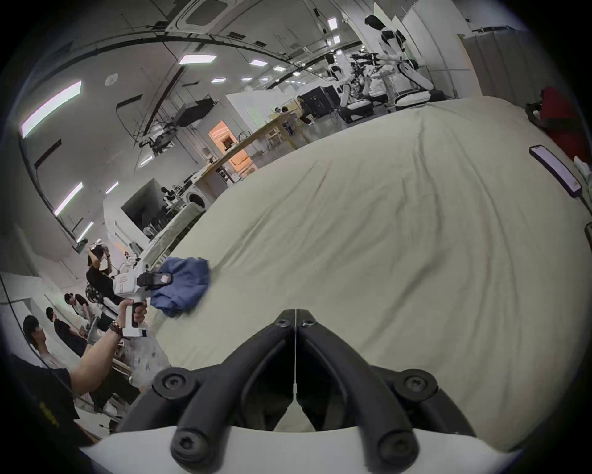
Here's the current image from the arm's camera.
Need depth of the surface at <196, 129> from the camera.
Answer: 245.0 inches
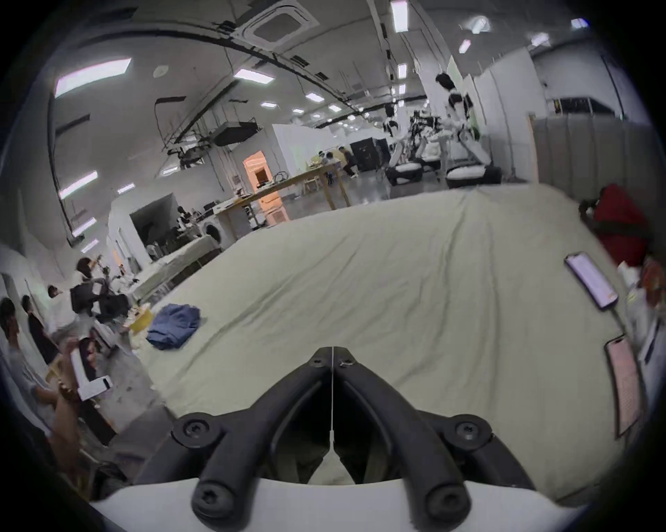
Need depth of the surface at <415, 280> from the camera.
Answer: 14.7 inches
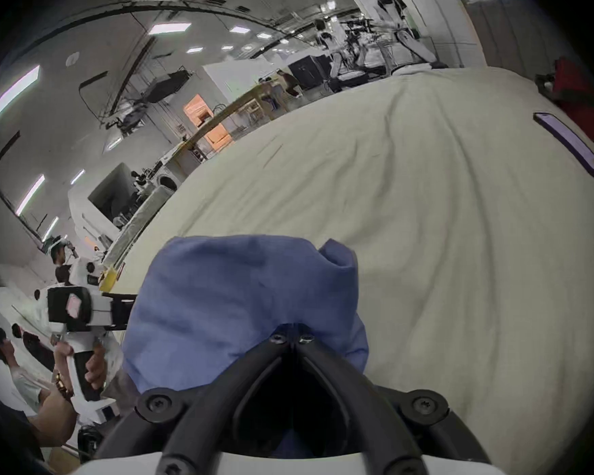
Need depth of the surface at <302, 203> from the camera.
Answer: 8.6 inches
